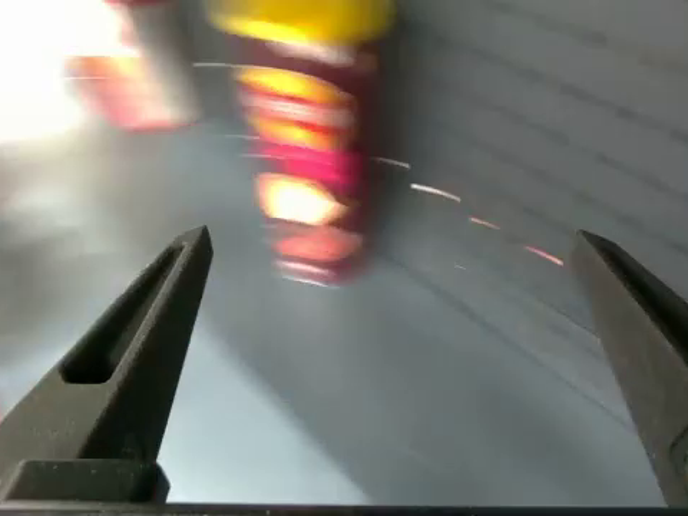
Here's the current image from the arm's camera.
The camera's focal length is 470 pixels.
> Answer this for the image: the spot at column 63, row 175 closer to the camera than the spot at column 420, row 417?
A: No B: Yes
A
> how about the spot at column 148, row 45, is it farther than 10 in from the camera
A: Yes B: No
A
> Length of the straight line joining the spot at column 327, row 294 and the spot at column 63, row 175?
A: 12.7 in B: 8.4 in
A
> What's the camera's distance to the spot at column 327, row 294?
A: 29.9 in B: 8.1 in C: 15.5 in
C
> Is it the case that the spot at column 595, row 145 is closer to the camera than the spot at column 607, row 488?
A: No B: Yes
B
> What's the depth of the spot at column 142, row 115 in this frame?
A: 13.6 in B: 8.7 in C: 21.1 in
C
